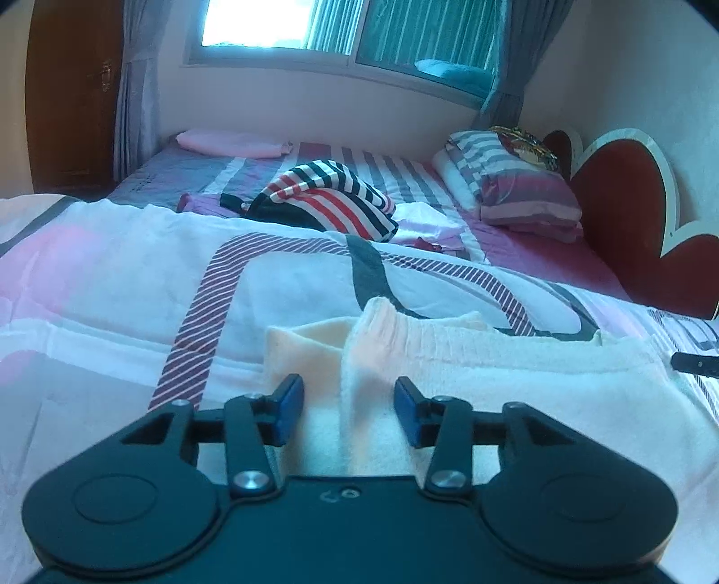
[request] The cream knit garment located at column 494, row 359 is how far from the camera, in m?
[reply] It's 0.213 m away.
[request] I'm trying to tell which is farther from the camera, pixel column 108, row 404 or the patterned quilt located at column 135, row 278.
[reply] The patterned quilt located at column 135, row 278 is deeper.
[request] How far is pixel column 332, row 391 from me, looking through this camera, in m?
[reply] Pixel column 332, row 391 sits about 0.157 m away.
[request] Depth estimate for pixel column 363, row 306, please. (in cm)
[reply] Depth: 23.1 cm.
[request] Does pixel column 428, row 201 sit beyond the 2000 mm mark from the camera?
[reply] nope
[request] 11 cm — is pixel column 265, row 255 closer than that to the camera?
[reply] nope
